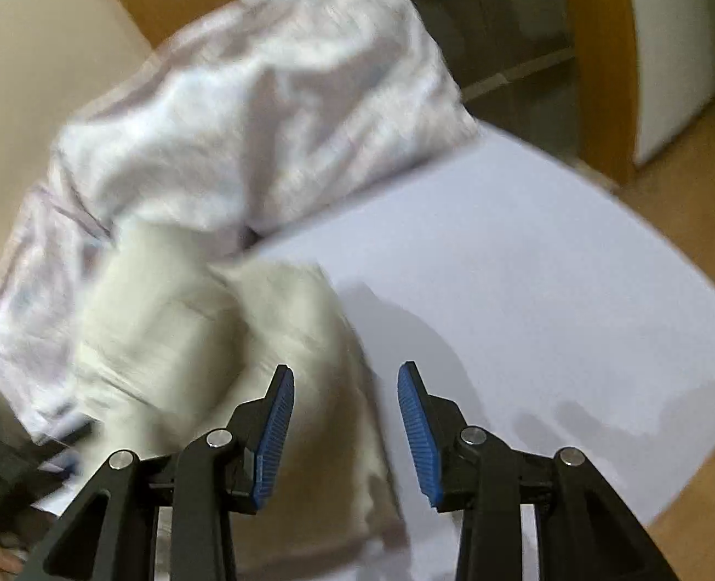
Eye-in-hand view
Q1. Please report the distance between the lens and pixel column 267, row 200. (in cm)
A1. 43.6cm

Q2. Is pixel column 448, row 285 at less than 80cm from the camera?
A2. Yes

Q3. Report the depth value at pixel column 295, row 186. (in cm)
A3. 42.9cm

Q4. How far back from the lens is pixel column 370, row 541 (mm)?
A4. 201mm

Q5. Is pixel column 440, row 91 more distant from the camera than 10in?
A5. Yes

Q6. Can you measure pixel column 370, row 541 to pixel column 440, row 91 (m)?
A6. 0.524m

